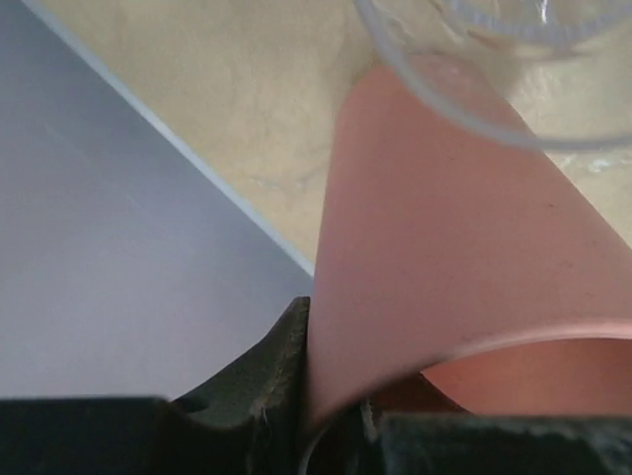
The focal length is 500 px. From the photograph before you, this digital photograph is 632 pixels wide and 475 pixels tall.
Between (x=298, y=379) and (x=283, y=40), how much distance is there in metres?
0.137

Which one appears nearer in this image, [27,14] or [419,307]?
[419,307]

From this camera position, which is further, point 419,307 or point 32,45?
point 32,45

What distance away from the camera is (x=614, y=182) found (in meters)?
0.192

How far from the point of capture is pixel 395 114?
138 millimetres

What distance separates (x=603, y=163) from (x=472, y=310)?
151 mm

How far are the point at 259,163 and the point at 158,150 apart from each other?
5.1cm

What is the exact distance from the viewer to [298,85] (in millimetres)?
195

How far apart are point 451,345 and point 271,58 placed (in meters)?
0.150

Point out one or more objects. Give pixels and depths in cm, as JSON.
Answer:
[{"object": "pink tapered tumbler", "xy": [482, 245], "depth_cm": 8.5}]

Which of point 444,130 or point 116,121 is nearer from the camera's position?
point 444,130

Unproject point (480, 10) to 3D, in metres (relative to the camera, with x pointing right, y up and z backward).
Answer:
(0.055, 0.076, -0.161)

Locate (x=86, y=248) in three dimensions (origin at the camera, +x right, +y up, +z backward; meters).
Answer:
(-0.093, -0.004, -0.212)

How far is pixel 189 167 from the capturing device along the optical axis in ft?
0.794

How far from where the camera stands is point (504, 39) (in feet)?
0.544

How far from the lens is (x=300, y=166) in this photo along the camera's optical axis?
0.221 meters

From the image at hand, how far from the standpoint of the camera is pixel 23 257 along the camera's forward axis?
0.632 ft

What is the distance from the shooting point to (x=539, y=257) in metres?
0.081
